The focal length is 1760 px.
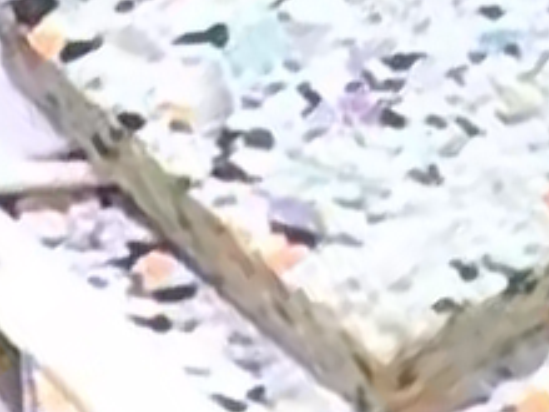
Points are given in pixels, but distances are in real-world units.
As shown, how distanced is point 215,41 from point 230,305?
0.439 feet

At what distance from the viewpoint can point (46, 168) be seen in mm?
875

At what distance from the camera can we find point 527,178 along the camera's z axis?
77.1cm

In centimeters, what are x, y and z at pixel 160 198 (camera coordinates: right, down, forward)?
(-5.0, -0.3, 79.1)

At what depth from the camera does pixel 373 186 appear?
2.502ft

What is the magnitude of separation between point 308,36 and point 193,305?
14.8 centimetres

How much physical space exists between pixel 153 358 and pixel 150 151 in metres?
0.097

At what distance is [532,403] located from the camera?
72.6 cm

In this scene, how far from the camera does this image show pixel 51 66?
2.722ft

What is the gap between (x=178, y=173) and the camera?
77.5 cm

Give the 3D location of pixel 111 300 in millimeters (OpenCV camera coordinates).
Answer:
(-70, 41, 777)

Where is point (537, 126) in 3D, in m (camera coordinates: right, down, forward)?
(0.119, -0.036, 0.792)

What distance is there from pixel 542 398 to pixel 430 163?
0.385ft

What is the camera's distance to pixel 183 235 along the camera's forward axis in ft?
2.568

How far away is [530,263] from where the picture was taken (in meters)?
0.738

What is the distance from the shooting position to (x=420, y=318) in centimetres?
71.0

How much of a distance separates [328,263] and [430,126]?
3.72 inches

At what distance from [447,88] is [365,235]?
0.106 meters
